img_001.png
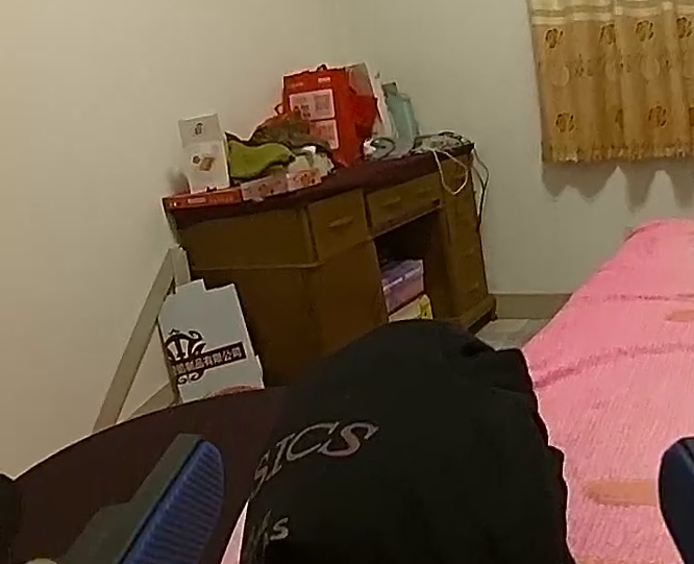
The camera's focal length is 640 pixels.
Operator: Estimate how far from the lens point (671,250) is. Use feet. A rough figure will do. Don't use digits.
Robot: four feet
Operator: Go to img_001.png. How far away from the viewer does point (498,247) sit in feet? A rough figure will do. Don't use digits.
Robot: eight feet
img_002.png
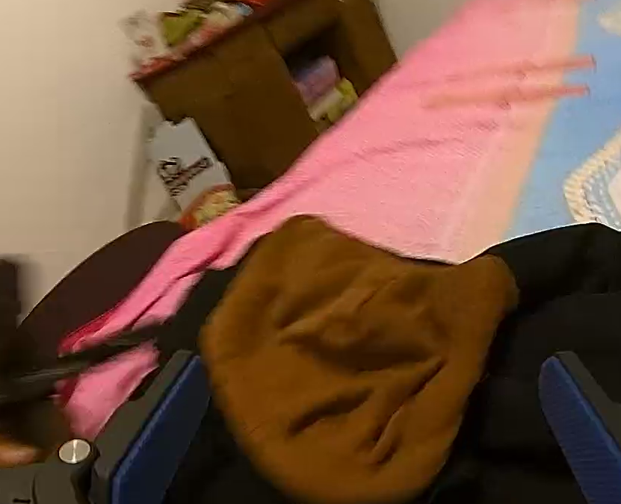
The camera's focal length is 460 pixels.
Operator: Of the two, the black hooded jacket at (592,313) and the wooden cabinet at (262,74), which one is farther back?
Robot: the wooden cabinet
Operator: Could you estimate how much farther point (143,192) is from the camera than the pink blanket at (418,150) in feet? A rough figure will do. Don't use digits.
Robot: four feet
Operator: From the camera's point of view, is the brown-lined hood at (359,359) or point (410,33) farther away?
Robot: point (410,33)
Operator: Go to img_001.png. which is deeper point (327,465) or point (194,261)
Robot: point (194,261)
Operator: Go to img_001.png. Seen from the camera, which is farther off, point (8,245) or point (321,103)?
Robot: point (321,103)
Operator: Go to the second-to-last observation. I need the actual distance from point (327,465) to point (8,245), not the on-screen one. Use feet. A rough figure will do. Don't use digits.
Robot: five feet
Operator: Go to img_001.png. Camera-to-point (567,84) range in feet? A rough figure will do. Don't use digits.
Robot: seven feet
